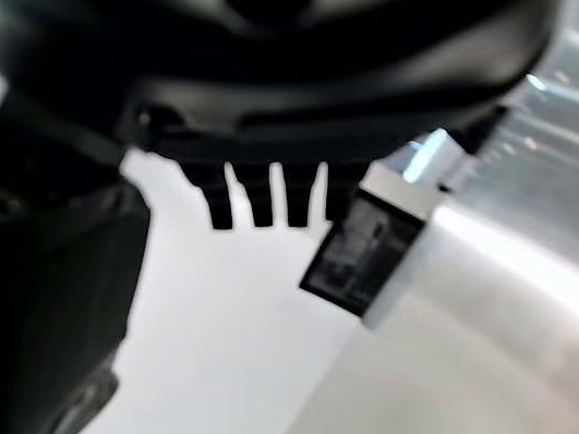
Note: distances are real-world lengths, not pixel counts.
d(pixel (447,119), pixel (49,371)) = 9.6 centimeters
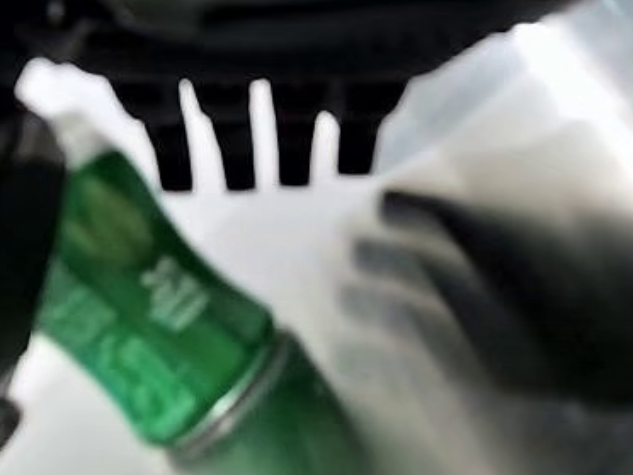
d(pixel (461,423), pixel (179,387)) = 7.9 centimeters
